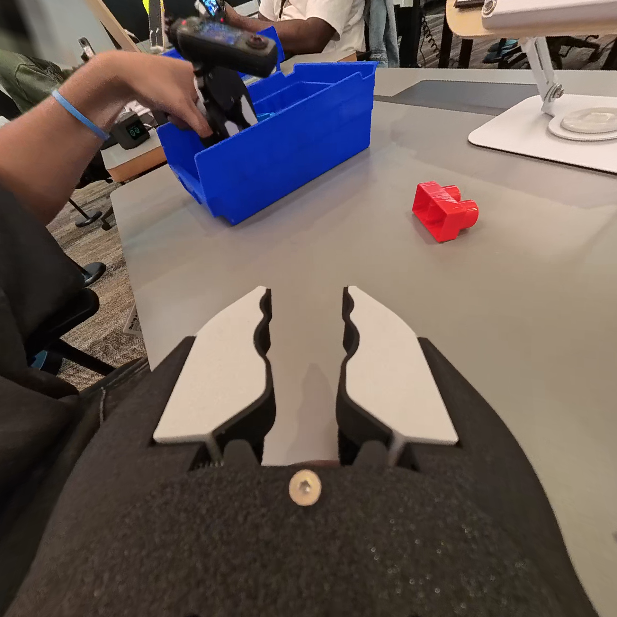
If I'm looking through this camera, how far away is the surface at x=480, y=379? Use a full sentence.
In camera coordinates, the surface at x=480, y=379 has a depth of 17.7 cm.
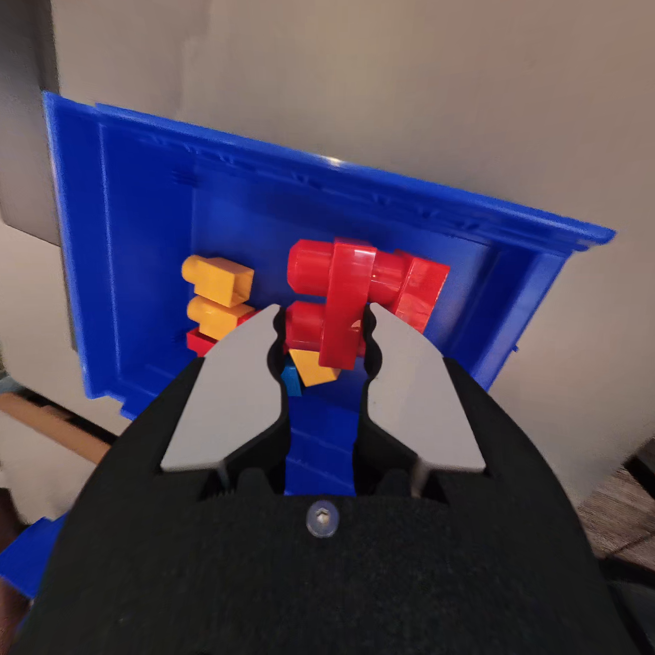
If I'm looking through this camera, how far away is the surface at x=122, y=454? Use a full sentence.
In camera coordinates, the surface at x=122, y=454 has a depth of 6.3 cm.
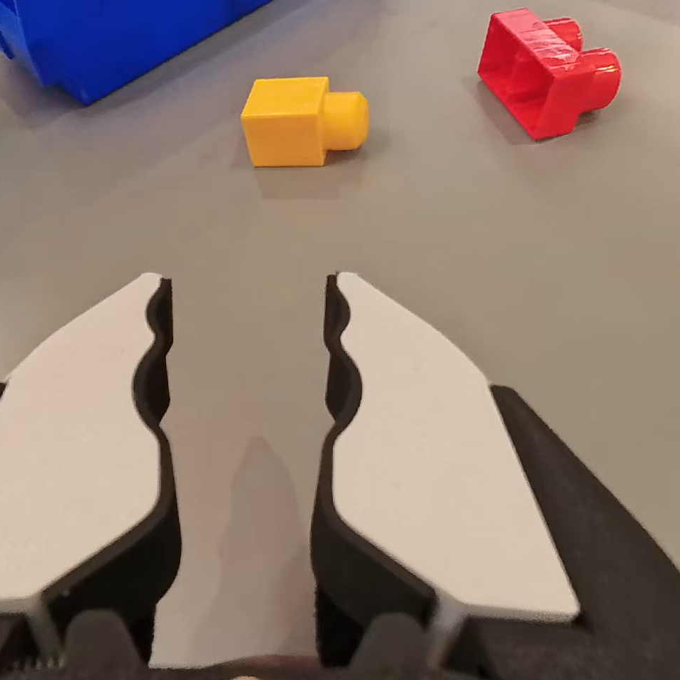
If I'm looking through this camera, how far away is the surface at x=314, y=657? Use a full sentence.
In camera coordinates, the surface at x=314, y=657 has a depth of 16.9 cm.
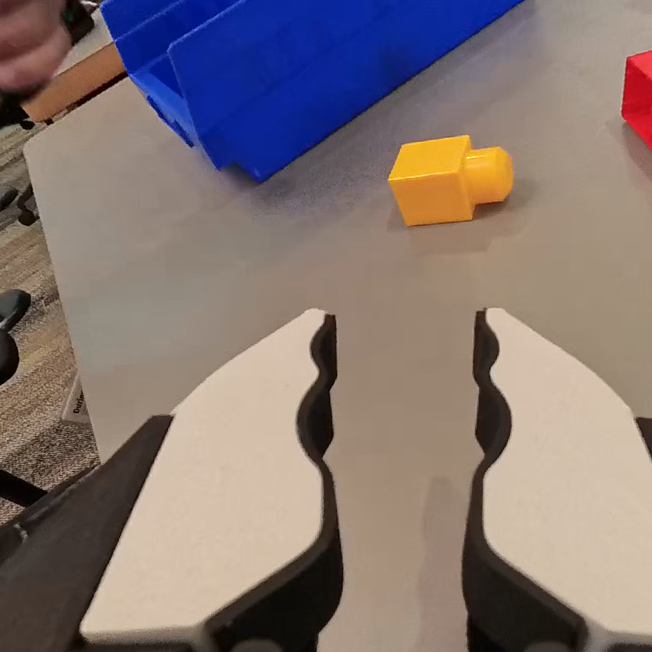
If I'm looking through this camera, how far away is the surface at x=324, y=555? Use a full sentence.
In camera coordinates, the surface at x=324, y=555 has a depth of 7.0 cm.
